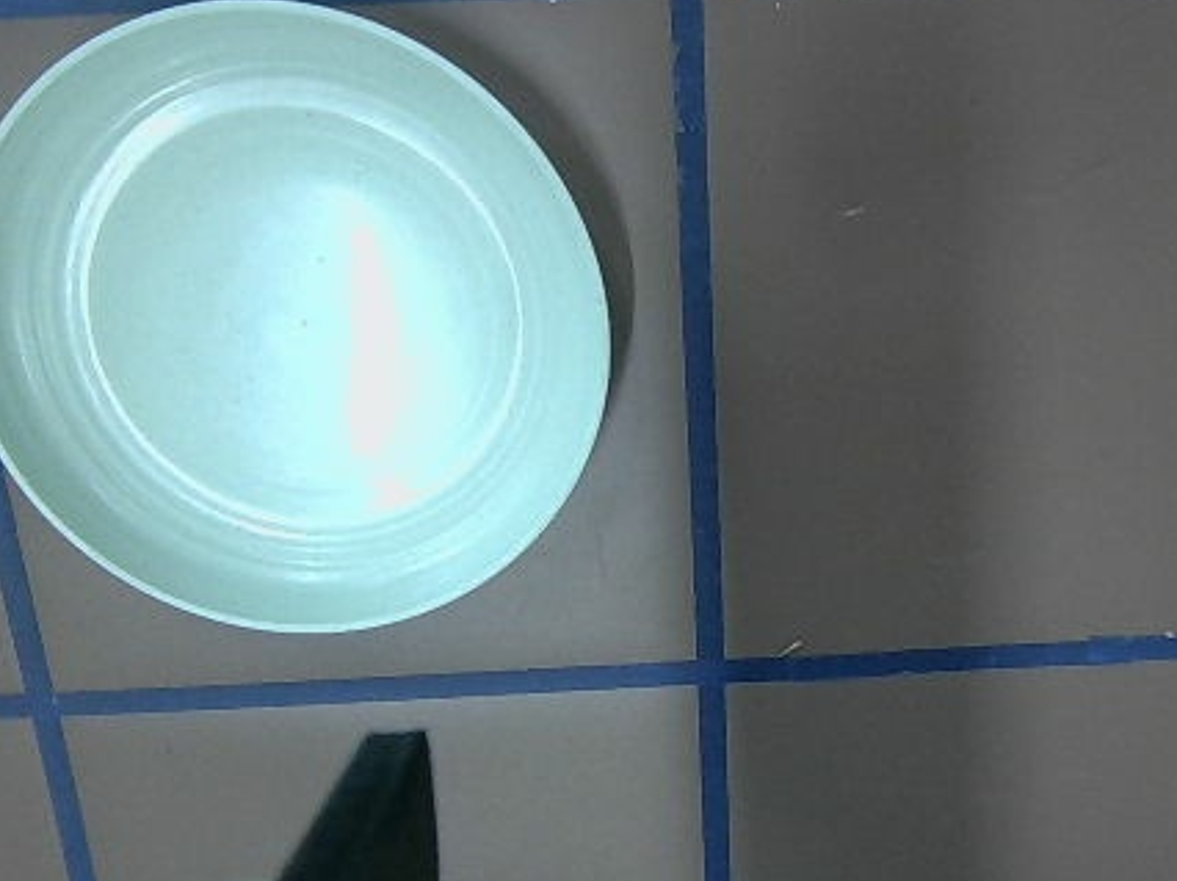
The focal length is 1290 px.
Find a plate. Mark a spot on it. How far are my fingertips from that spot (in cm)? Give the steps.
Where the fingertips would meet: pixel (819, 754), depth ~ 15.9 cm
Plate: pixel (277, 294), depth ~ 41.3 cm
Ahead = object depth - fingertip depth = 41.3 - 15.9 = 25.4 cm
Right of the fingertips ~ -15.5 cm
Down from the fingertips ~ -8.6 cm
Straight-line distance = sqrt(ahead**2 + right**2 + down**2) = sqrt(25.4**2 + (-15.5)**2 + (-8.6)**2) = 31.0 cm
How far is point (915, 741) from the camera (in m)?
0.482
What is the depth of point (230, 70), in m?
0.384
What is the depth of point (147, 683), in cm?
46.2
